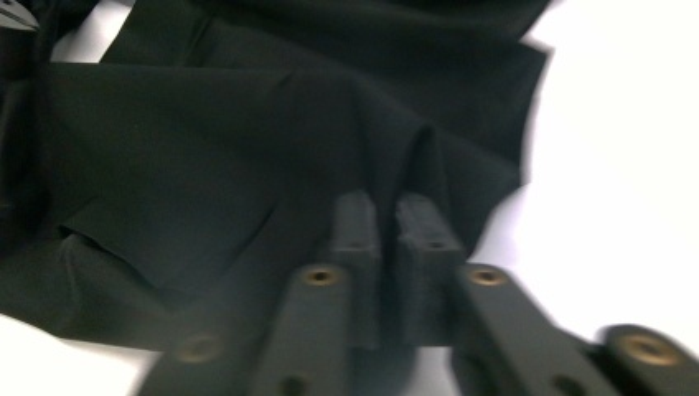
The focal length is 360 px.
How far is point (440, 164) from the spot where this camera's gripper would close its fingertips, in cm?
2.7

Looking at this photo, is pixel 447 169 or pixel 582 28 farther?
pixel 582 28

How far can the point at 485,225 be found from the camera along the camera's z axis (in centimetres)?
11.0

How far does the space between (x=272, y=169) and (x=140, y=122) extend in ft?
0.192

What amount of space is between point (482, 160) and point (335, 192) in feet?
0.169

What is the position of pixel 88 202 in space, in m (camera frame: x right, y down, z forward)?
(-0.108, 0.002, 0.148)

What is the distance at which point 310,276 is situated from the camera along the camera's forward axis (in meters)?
0.070

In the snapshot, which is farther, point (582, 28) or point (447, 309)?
point (582, 28)

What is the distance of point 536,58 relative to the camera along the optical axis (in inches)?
6.08

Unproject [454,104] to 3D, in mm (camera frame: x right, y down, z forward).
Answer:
(45, -40, 153)

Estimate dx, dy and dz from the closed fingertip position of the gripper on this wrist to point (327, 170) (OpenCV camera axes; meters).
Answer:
(-0.017, -0.016, 0.016)

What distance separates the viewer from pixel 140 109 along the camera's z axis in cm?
14.4

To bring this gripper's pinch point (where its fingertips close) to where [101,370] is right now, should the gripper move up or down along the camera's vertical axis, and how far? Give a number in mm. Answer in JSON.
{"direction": "down", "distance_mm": 39}

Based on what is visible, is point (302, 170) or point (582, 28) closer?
point (302, 170)

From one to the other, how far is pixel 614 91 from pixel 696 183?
0.052 meters

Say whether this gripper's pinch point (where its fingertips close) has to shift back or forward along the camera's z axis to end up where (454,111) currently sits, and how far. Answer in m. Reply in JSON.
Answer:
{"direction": "forward", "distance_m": 0.039}

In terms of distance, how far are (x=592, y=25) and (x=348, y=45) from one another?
0.126 metres

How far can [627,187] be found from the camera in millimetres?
135

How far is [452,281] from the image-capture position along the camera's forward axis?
0.071 metres

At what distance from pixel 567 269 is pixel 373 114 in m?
0.085

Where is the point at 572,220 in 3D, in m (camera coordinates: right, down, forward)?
(0.082, 0.008, 0.130)

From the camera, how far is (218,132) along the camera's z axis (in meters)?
0.141

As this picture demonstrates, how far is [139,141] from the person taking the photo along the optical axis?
14.2 centimetres

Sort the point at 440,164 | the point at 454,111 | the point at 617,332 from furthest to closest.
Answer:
the point at 454,111
the point at 440,164
the point at 617,332

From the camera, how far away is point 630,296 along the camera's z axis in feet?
0.375

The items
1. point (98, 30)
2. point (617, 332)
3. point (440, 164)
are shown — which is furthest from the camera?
point (98, 30)

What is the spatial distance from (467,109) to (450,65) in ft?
0.081
